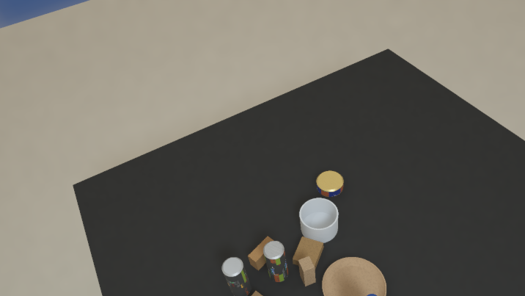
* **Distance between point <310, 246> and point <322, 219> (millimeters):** 113
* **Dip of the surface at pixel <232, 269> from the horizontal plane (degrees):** 1
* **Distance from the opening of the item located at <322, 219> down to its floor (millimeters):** 65
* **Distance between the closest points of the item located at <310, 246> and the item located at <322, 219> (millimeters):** 6
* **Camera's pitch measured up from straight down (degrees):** 45
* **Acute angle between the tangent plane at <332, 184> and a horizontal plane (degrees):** 0
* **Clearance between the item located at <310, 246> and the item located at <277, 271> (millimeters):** 22
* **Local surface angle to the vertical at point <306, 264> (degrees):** 89
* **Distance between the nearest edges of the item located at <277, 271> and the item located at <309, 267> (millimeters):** 33
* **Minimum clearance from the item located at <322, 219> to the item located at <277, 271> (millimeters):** 106
